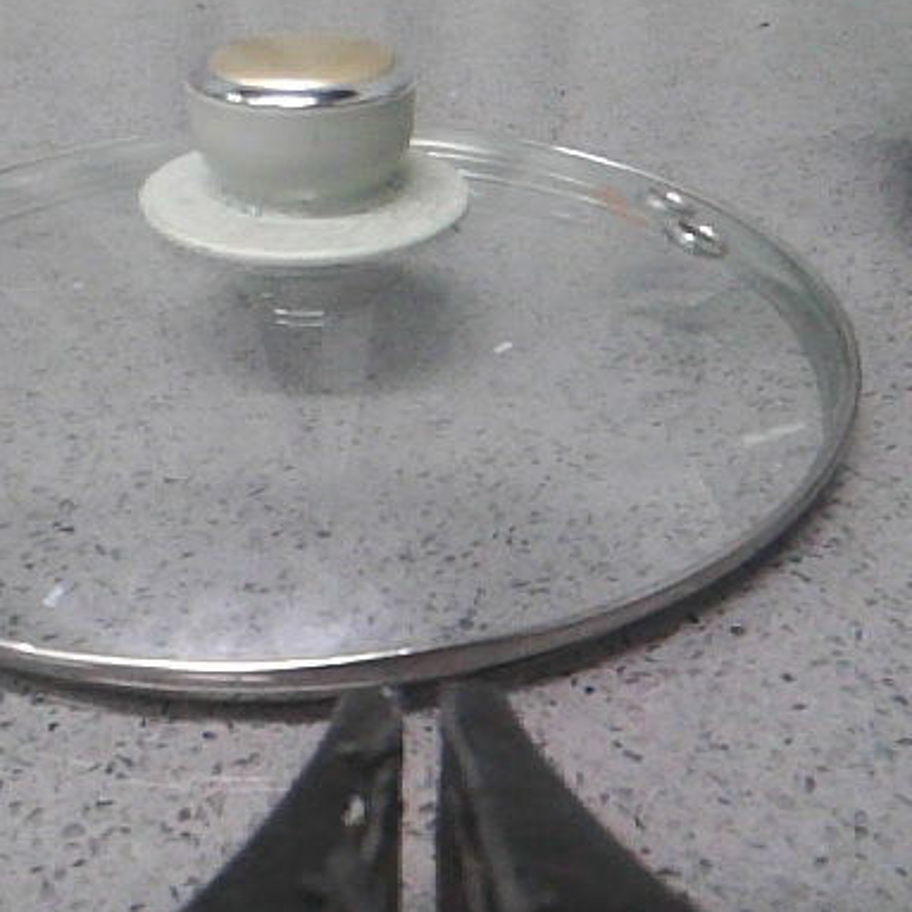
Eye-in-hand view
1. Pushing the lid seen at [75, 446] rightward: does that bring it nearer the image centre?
yes
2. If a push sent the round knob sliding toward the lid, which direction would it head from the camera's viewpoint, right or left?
left
